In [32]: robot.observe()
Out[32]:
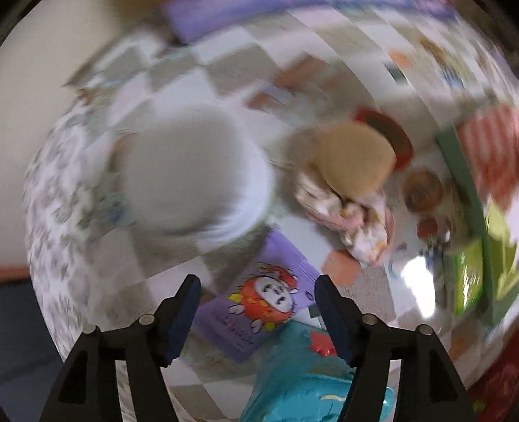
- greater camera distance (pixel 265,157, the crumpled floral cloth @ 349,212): pixel 265,157
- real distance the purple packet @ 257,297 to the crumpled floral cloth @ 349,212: 3 inches
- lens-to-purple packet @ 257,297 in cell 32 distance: 5 inches
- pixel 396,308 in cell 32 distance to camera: 6 inches
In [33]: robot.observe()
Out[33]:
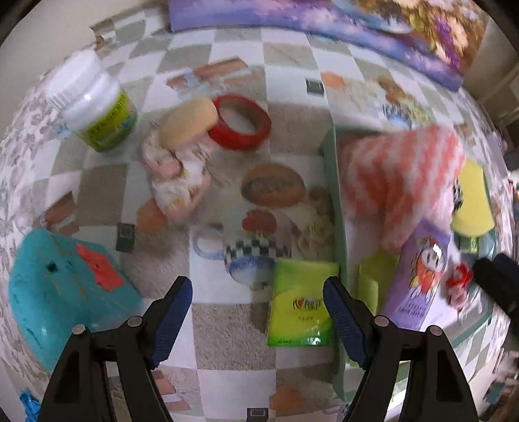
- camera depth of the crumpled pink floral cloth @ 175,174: 6 inches
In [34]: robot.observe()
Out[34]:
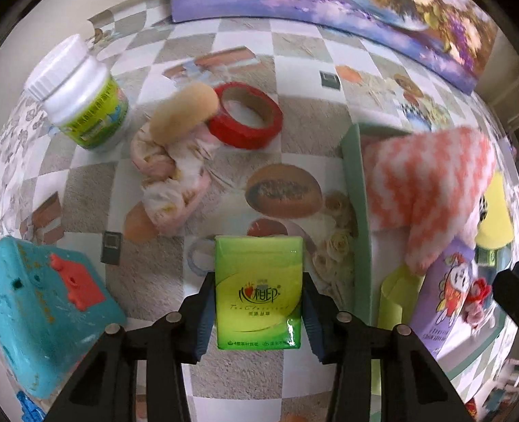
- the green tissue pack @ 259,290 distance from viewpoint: 4 inches
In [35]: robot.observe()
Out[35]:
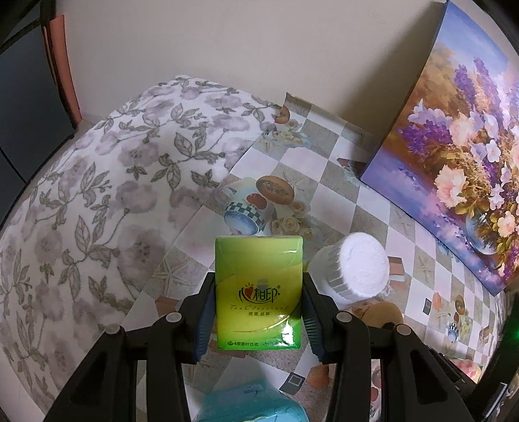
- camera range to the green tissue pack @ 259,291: 4 inches
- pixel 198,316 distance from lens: 3 inches
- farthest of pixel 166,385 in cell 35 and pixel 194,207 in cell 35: pixel 194,207 in cell 35
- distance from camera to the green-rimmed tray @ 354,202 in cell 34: 5 inches
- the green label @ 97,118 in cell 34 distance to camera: 4 inches
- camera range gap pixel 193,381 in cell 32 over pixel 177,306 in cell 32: 3 inches
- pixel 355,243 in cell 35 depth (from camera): 6 inches
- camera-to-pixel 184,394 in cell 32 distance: 6 inches
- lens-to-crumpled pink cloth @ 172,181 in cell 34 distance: 5 inches
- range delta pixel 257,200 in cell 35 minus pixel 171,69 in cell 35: -7 inches
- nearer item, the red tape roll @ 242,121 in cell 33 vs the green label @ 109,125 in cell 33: the green label
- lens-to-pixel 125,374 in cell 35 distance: 2 inches
